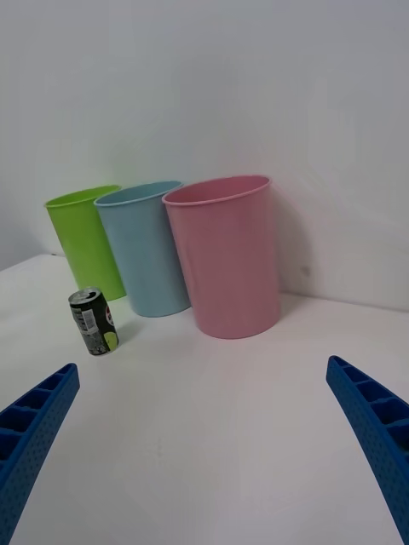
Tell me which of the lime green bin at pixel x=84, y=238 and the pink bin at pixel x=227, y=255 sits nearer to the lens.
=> The pink bin is the nearer one.
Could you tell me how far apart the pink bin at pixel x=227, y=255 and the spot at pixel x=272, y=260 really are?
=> Roughly 8.2 centimeters in a straight line.
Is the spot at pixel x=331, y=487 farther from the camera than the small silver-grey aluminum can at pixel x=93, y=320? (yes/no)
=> No
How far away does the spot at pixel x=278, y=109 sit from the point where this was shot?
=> The spot at pixel x=278, y=109 sits about 48.9 centimeters away.
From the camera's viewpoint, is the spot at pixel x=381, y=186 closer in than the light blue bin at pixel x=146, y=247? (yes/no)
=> Yes
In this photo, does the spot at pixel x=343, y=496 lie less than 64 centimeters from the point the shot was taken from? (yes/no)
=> Yes
